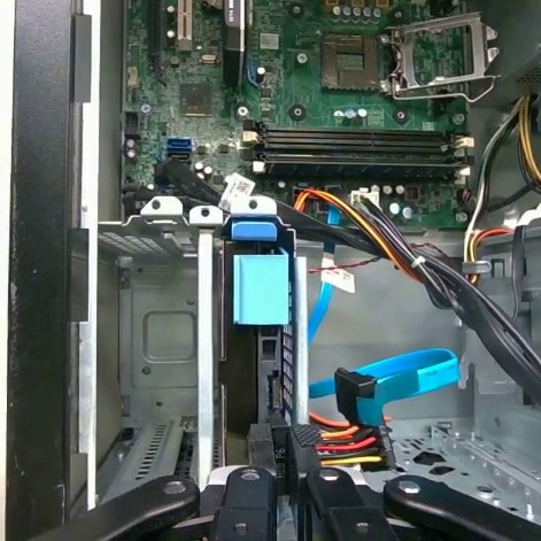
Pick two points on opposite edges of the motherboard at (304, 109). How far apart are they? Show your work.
Physical size ≈ 24.3 cm
Endpoints: (123, 109), (466, 109)
Size in the image = 466 - 123 = 343 px
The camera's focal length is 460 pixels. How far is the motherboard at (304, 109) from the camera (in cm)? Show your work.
Distance = focal length · physical size / size in the image = 460 · 24.3 / 343 = 32.6 cm
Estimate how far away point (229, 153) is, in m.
0.31
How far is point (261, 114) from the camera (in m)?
0.32
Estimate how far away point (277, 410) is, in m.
0.18
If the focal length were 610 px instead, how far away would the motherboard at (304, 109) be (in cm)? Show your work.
Distance = focal length · physical size / size in the image = 610 · 24.3 / 343 = 43.2 cm
